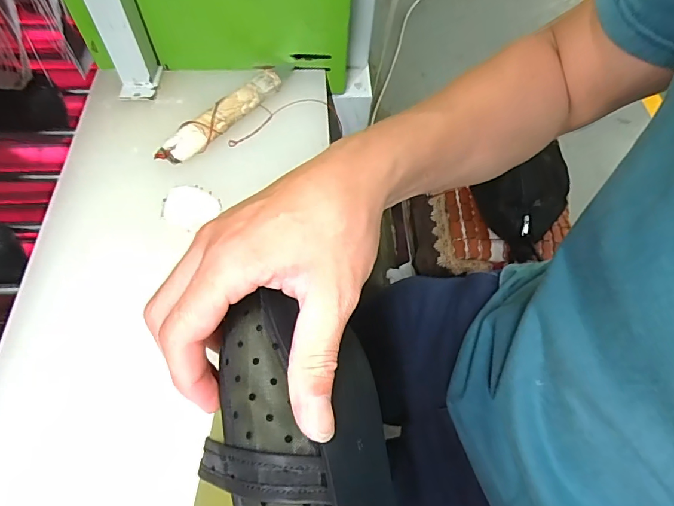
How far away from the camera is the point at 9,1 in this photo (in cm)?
38.6

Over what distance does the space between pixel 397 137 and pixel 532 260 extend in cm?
44.9

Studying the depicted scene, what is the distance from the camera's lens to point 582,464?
29.2 centimetres

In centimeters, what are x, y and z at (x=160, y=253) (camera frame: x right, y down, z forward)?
(-16.0, 0.1, 38.1)

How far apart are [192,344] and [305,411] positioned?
6.3cm

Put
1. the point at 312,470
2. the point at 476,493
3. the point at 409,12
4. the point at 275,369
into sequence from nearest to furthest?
the point at 312,470 → the point at 275,369 → the point at 476,493 → the point at 409,12

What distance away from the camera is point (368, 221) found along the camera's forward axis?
21.8 centimetres

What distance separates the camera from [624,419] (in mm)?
253

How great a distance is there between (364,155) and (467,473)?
30.5 centimetres

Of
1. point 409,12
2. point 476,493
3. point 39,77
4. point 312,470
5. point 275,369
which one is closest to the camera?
point 312,470

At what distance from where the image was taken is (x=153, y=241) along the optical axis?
14.99 inches

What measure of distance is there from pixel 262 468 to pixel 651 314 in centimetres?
22.2

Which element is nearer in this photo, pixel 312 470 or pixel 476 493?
pixel 312 470

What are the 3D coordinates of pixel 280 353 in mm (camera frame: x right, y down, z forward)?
(-30, 54, 223)

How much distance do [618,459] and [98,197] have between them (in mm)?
451

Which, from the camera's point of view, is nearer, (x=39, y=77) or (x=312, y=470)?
(x=312, y=470)

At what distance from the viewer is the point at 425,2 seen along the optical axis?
1753 mm

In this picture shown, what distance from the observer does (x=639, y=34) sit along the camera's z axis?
10.05 inches

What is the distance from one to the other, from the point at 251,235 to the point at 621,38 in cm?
26.1

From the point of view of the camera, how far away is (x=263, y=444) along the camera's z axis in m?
0.201

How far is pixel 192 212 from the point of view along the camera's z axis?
1.125 feet

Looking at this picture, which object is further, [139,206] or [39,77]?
[39,77]

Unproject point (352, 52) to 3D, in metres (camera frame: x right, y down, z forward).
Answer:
(0.018, -0.231, 0.483)
